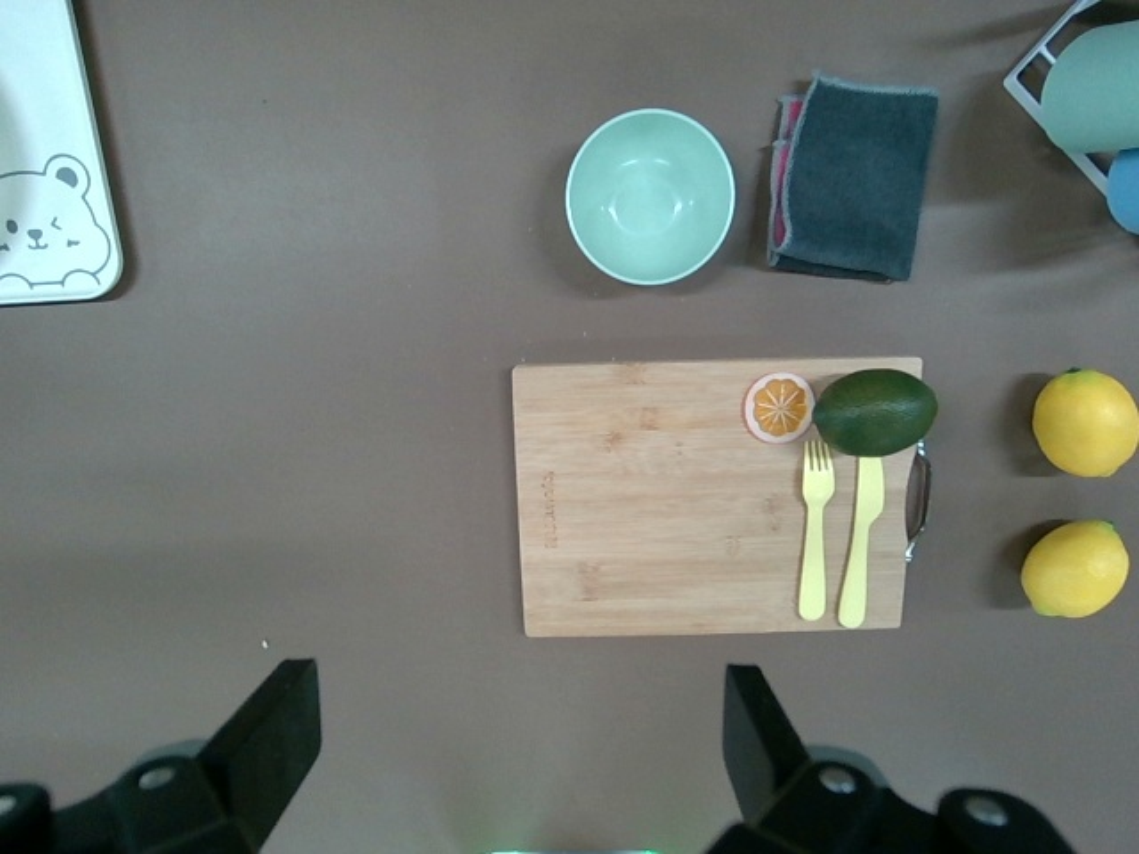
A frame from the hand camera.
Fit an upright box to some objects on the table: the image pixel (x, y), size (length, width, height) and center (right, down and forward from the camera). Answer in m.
1. dark teal cloth: [855, 178]; [0.139, 0.108, 0.029]; [0.215, -0.186, 0.519] m
2. mint green bowl: [650, 196]; [0.119, 0.118, 0.042]; [0.059, -0.170, 0.519] m
3. yellow lemon: [1077, 568]; [0.085, 0.054, 0.059]; [0.406, 0.111, 0.560] m

